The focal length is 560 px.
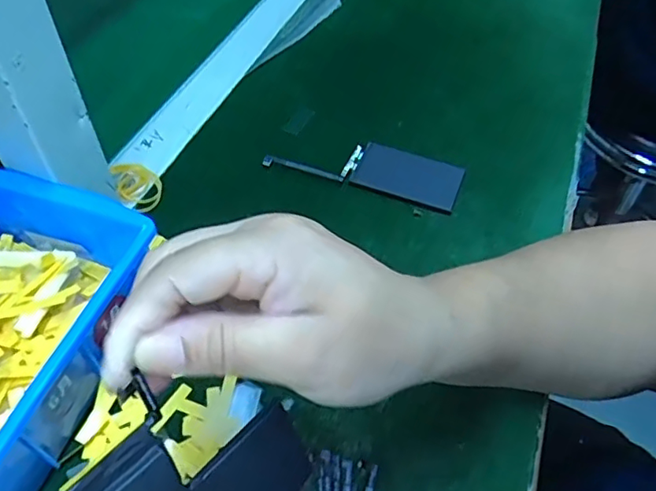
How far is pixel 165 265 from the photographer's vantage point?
0.18 meters

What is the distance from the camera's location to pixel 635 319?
27.7 centimetres

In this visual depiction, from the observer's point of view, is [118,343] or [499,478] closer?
[118,343]

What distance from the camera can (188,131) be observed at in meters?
0.45

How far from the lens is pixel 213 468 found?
19.5cm

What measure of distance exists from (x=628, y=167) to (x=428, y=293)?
34.01 inches

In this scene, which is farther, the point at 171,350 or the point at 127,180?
the point at 127,180

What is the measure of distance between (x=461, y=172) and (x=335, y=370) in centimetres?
28.0

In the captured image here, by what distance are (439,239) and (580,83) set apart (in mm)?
247

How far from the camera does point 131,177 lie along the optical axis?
41.3 centimetres

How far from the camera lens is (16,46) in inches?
10.57

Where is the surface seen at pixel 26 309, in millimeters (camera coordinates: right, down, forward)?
(-164, 35, 310)

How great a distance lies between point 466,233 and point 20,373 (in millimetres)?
284

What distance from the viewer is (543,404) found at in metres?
0.31

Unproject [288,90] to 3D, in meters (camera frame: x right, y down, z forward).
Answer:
(-0.036, -0.142, 0.509)

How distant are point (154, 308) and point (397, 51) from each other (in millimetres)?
517

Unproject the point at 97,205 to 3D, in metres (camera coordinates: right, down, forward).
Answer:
(-0.129, -0.022, 0.315)

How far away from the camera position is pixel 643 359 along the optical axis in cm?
28.4

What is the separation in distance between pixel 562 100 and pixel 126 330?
46.1 cm

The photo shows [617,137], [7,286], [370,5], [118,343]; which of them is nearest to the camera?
[118,343]

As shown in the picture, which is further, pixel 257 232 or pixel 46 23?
pixel 46 23

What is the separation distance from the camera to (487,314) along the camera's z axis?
8.57 inches

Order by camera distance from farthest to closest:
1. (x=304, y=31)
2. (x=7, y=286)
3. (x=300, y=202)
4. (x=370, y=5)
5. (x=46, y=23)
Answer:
(x=370, y=5)
(x=304, y=31)
(x=300, y=202)
(x=7, y=286)
(x=46, y=23)
